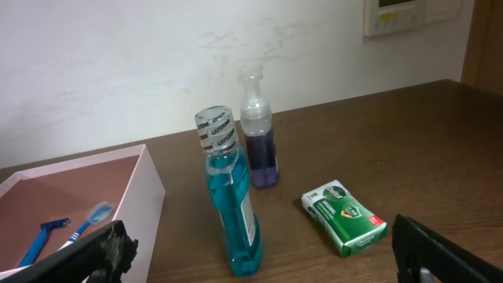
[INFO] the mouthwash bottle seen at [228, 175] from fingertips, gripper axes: 1.8 cm left, 4.3 cm down, 10.9 cm forward
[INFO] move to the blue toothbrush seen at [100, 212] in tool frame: 23.1 cm left, 19.1 cm down, 23.5 cm forward
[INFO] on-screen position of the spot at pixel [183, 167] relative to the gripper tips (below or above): Above
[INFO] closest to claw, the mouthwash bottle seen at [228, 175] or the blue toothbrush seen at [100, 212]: The mouthwash bottle
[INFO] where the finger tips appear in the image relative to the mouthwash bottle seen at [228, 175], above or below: Below
